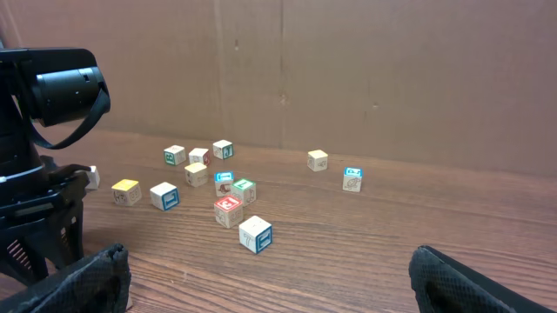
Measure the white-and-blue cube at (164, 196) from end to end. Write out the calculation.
Actual span ≈ 4.3 cm
Endpoints: (152, 203), (177, 190)
Span in the image = sqrt((177 - 152)^2 + (203 - 190)^2) = 28 px
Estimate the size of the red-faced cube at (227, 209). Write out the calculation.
Actual span ≈ 4.5 cm
Endpoints: (227, 195), (229, 227)
Span in the image = sqrt((229 - 227)^2 + (227 - 195)^2) = 32 px
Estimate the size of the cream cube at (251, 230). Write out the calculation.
Actual span ≈ 4.6 cm
Endpoints: (241, 223), (270, 244)
Span in the image = sqrt((270 - 241)^2 + (244 - 223)^2) = 36 px
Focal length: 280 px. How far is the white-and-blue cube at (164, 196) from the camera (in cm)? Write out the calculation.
Distance from the camera = focal length * actual span / span in the image = 280 * 4.3 / 28 = 43.0 cm
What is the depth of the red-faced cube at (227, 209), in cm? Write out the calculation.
Distance from the camera = focal length * actual span / span in the image = 280 * 4.5 / 32 = 39.4 cm
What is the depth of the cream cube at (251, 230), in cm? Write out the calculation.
Distance from the camera = focal length * actual span / span in the image = 280 * 4.6 / 36 = 35.8 cm
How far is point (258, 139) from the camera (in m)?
0.668
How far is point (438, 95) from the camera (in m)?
0.523
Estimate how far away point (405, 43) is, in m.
0.505
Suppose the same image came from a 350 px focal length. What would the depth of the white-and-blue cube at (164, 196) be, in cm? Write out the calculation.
Distance from the camera = focal length * actual span / span in the image = 350 * 4.3 / 28 = 53.8 cm
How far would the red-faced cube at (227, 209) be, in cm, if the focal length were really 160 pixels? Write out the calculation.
Distance from the camera = focal length * actual span / span in the image = 160 * 4.5 / 32 = 22.5 cm
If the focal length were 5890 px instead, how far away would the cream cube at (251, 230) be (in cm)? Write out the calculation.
Distance from the camera = focal length * actual span / span in the image = 5890 * 4.6 / 36 = 752.6 cm
